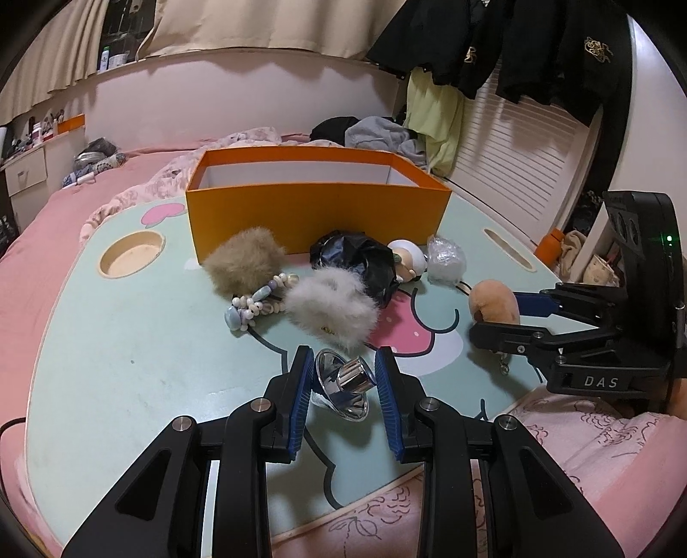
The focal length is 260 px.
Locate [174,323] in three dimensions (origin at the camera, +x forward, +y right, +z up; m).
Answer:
(0.148, -0.111, -0.024)

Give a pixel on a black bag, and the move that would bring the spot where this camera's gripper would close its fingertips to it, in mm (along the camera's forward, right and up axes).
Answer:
(356, 260), offset (31, 9, 51)

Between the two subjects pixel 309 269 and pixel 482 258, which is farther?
pixel 482 258

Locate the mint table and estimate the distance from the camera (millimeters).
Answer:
[129,344], 126 millimeters

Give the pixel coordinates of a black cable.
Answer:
(8, 425)

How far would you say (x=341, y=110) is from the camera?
1.247m

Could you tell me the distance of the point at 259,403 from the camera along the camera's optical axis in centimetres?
7.4

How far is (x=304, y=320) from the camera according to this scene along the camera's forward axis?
0.155 meters

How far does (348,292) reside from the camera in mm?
145

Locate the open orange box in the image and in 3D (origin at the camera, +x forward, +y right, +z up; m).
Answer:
[317, 214], at (0.203, -0.019, 0.057)

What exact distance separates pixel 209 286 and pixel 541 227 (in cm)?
93.2

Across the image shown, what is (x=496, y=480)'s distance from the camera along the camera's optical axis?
0.157 ft

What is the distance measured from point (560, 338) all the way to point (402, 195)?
16.9 cm

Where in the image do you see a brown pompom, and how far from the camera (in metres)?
[243,261], 0.151 metres

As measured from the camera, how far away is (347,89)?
116.5cm

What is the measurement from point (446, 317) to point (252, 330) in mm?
144

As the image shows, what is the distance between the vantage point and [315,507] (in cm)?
8.6

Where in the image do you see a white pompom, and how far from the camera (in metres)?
(328, 307), 0.139 metres

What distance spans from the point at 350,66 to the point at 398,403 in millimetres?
1599

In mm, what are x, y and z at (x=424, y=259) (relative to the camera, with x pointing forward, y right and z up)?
(201, 65, 22)

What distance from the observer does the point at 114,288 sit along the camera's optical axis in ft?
0.516

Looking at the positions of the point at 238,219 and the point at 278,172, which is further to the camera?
the point at 278,172
